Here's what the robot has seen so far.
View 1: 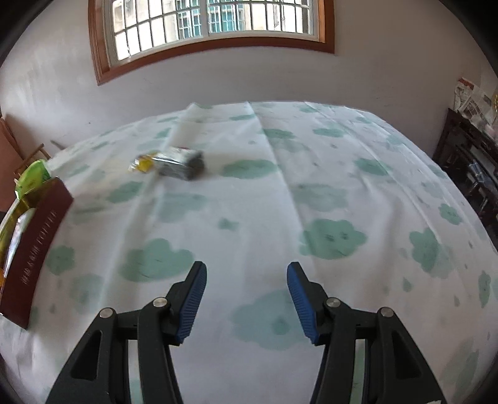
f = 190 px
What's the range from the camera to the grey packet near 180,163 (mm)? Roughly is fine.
207 millimetres.
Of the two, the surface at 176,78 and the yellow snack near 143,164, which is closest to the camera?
The yellow snack near 143,164 is in front.
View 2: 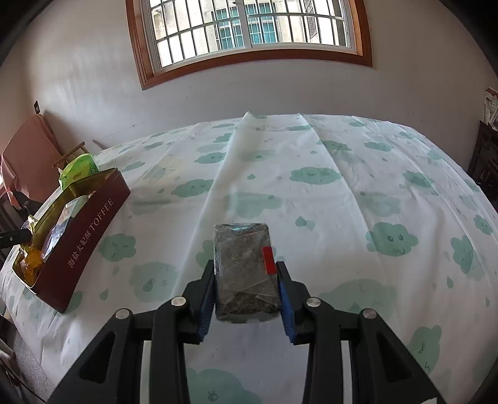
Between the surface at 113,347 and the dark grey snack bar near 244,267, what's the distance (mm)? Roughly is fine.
79 millimetres or so.
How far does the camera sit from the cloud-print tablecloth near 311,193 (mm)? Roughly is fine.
Maybe 216 millimetres.
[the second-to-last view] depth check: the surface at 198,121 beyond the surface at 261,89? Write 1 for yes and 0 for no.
0
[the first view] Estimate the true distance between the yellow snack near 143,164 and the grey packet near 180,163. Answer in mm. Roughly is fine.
About 72 millimetres apart.
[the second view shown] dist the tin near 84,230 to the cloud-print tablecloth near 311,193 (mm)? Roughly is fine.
Approximately 291 millimetres.
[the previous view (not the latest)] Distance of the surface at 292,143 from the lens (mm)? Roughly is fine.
Somewhere near 279 millimetres.
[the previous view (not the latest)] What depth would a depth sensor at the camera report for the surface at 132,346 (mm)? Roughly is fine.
Approximately 96 millimetres.
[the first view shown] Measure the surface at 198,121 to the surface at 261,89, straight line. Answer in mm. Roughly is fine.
Looks like 847 millimetres.
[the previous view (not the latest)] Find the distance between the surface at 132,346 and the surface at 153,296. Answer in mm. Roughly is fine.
I'd say 46 millimetres.
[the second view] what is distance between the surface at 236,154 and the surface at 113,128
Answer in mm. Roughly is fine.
Estimated: 1593 millimetres.
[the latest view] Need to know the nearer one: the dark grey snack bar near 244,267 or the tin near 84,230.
Closer: the dark grey snack bar
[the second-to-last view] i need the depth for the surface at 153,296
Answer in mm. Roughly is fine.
The depth is 127 millimetres.
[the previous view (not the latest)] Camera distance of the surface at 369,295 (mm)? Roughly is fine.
That's 115 millimetres.
